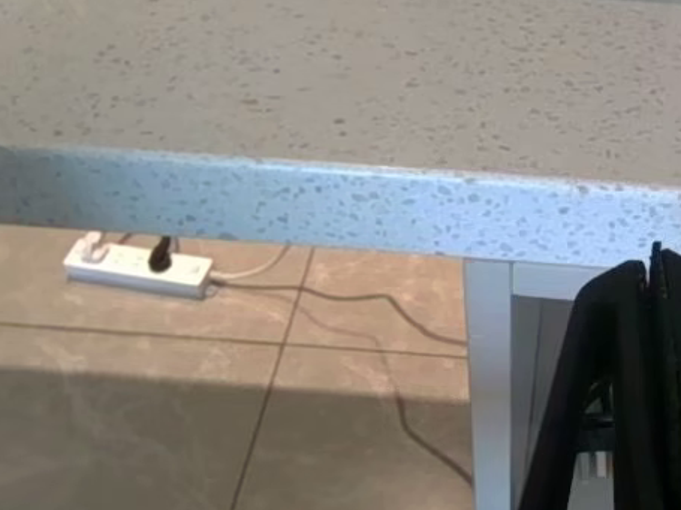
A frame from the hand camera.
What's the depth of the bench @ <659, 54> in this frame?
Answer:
334 millimetres.
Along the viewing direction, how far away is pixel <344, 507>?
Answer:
1210 millimetres.
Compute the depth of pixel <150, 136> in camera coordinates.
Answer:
336 millimetres.
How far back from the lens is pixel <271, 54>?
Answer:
355 millimetres.
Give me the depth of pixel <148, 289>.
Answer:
1501 millimetres.
